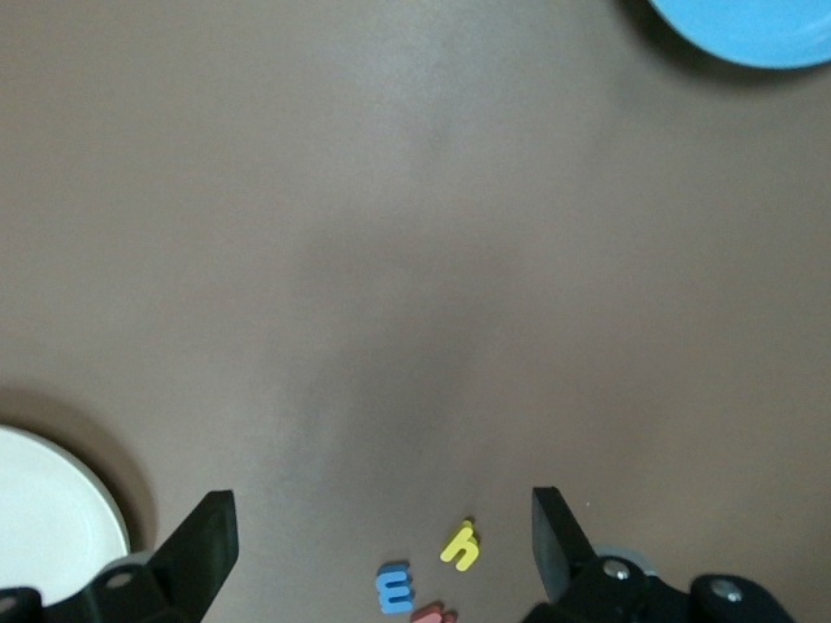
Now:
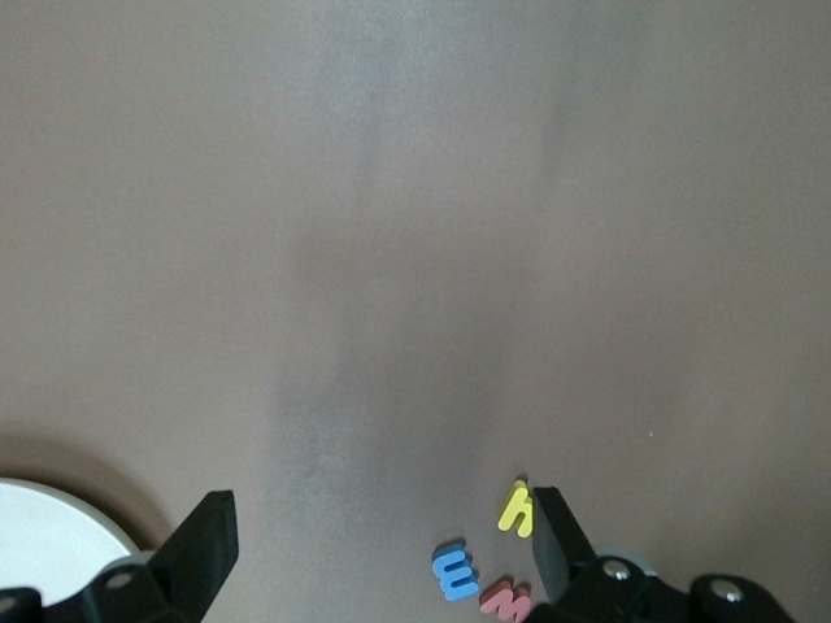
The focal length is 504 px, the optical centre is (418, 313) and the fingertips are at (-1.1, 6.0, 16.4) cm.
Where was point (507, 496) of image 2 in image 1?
[454, 532]
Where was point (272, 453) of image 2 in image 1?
[258, 452]
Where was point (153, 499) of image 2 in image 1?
[144, 472]
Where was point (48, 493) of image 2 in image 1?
[50, 448]
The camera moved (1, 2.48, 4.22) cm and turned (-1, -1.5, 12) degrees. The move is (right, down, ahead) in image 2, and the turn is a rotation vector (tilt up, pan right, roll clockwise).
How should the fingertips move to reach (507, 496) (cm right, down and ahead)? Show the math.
Match in image 1: (454, 532)
Lens distortion: small
With the camera's turn undone = (454, 532) rotated by (1, 1.5, -12) degrees = (511, 509)
Disparity in y = 509 - 496 = 13 px
Pixels from centre = 509 - 313 = 196 px
Depth = (focal length * move down - pixels from centre * move ahead) / disparity = (504 * 2.48 - 196 * 4.22) / 13 = (1249.92 - 827.12) / 13 = 422.8 / 13 = 32.5 cm
Right of the camera = (x - centre x) * depth / focal length = (507 - 418) * 32.5 / 504 = 5.7 cm
Down from the camera = (y - centre y) * depth / focal length = (496 - 313) * 32.5 / 504 = 11.8 cm
From the fingertips = (right, down, depth) - fingertips = (5.7, 11.8, 32.5) - (-1.1, 6.0, 16.4) = (6.8, 5.8, 16.1) cm
Would closing now pinch that exact spot? no
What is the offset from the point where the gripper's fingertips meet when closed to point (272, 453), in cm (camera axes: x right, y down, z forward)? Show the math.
Match in image 1: (258, 452)
Lens distortion: small
With the camera's turn undone = (258, 452) rotated by (1, 1.5, -12) degrees = (304, 470)
Disparity in x = 304 - 272 = 32 px
Pixels from centre = 304 - 418 = -114 px
Depth = (focal length * move right - pixels from centre * move ahead) / disparity = (504 * 1 - (-114) * 4.22) / 32 = (504 - (-481.08)) / 32 = 985.08 / 32 = 30.8 cm
Right of the camera = (x - centre x) * depth / focal length = (272 - 418) * 30.8 / 504 = -8.9 cm
Down from the camera = (y - centre y) * depth / focal length = (453 - 313) * 30.8 / 504 = 8.6 cm
From the fingertips = (right, down, depth) - fingertips = (-8.9, 8.6, 30.8) - (-1.1, 6.0, 16.4) = (-7.8, 2.6, 14.4) cm
Would closing now pinch that exact spot? no
